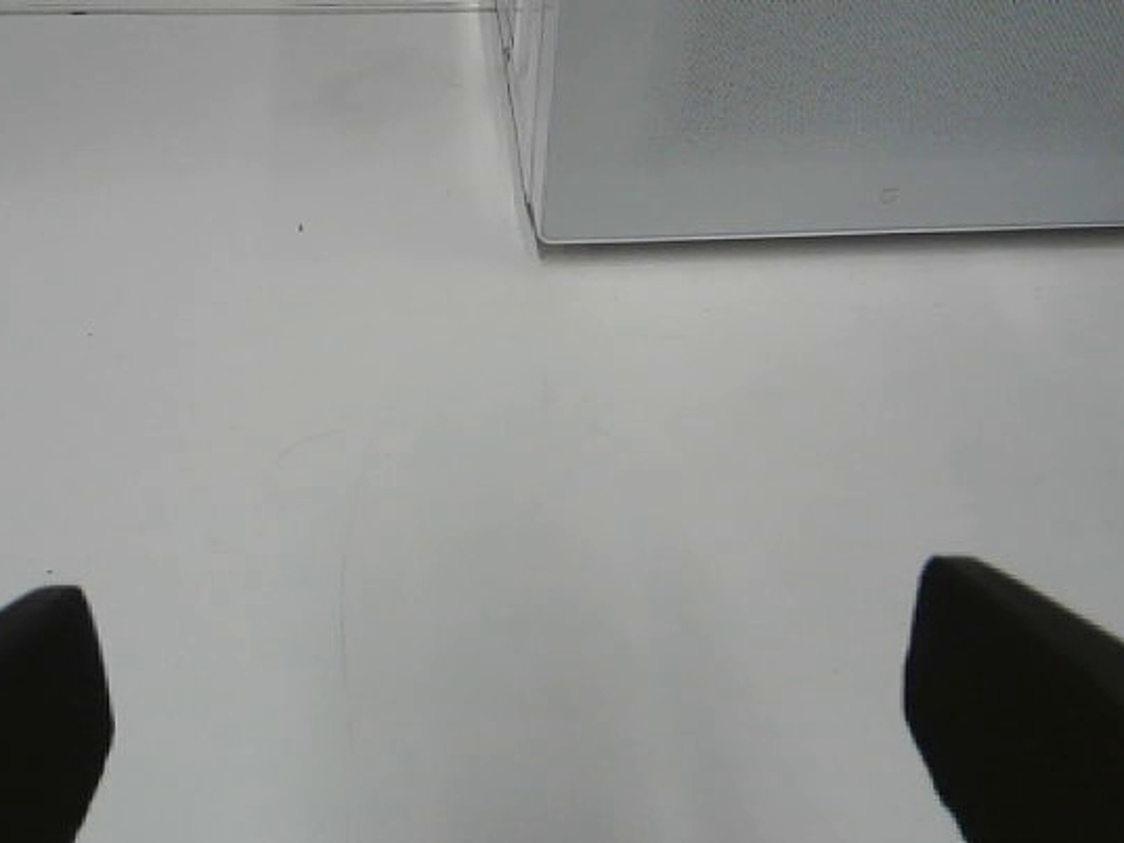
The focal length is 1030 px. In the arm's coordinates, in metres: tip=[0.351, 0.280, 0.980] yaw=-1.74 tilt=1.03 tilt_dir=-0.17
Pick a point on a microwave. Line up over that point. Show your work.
Microwave: at (674, 120)
Spot straight below the gripper: below the image
Offset right in the image: about 0.084 m
Offset up in the image: about 0.390 m
Image right, in the arm's axes = (cos(yaw), sin(yaw)) = (cos(-1.74), sin(-1.74)) = (-0.168, -0.986)
Image up, in the arm's axes = (-sin(yaw), cos(yaw)) = (0.986, -0.168)
Move = offset right * image right + offset up * image up = 0.084 * (-0.168, -0.986) + 0.390 * (0.986, -0.168) = (0.370, -0.148) m
New position = tip + move = (0.351, 0.280) + (0.370, -0.148) = (0.721, 0.132) m
Distance to move = sqrt(0.370^2 + (-0.148)^2) = 0.399 m
Lined up before the move (within 0.02 m)? 0.399 >= 0.02, so no
